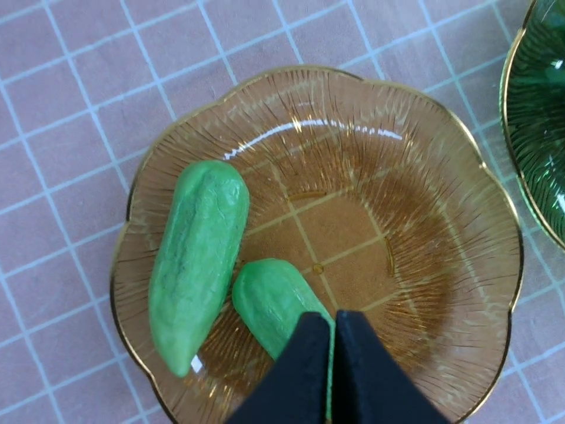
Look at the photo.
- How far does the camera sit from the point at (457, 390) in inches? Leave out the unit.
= 12.6
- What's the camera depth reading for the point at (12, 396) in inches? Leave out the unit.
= 13.3
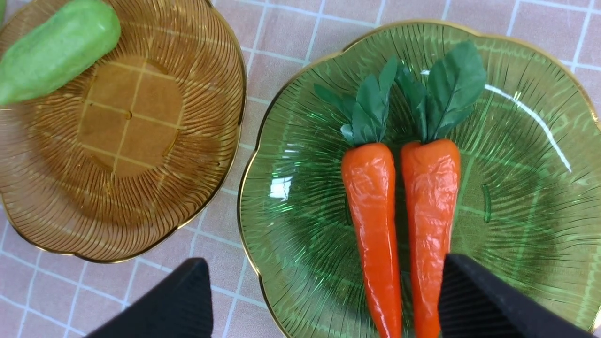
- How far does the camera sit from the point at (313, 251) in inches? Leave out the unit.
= 13.2
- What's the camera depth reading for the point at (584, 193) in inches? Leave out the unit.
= 11.1
